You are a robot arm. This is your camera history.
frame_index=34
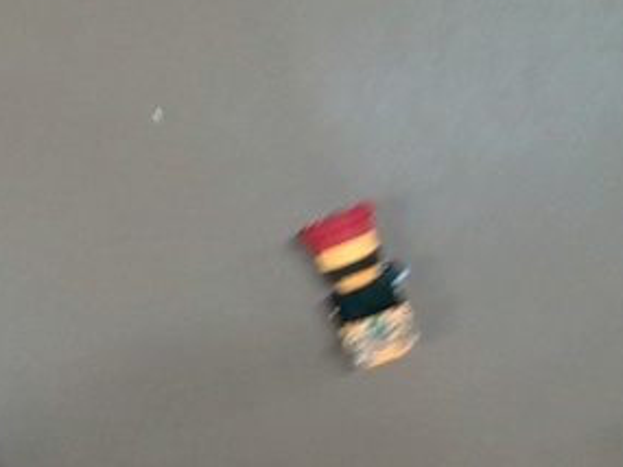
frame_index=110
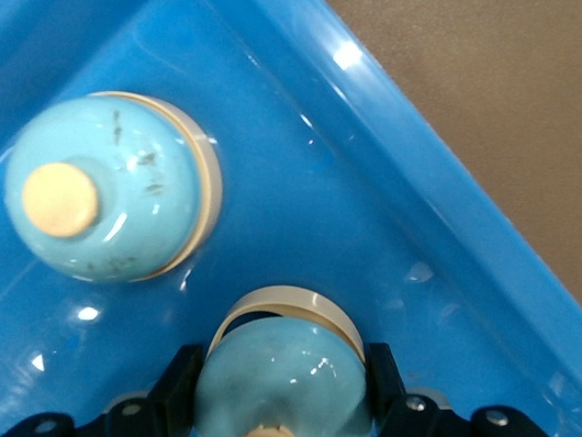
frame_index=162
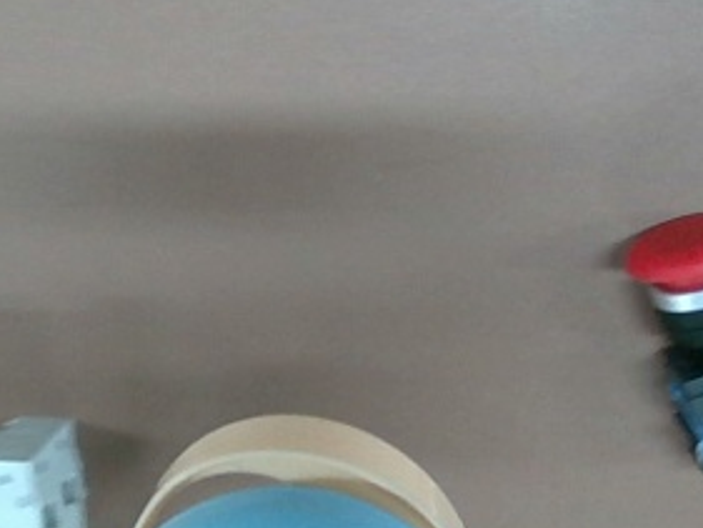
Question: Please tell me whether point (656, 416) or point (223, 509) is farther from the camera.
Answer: point (656, 416)

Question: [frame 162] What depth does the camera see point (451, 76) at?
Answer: 293 millimetres

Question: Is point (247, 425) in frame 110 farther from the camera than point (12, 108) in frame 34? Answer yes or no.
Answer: no

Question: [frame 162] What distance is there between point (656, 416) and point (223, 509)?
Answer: 214 millimetres

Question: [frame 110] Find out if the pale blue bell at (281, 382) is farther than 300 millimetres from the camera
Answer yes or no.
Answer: no

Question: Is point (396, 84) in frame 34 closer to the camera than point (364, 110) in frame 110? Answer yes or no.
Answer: no

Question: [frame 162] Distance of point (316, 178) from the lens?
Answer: 304 millimetres

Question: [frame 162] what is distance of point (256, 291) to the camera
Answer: 315 millimetres

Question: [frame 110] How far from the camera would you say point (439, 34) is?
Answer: 140 millimetres

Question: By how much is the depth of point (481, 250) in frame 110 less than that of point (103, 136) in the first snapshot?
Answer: 333 millimetres

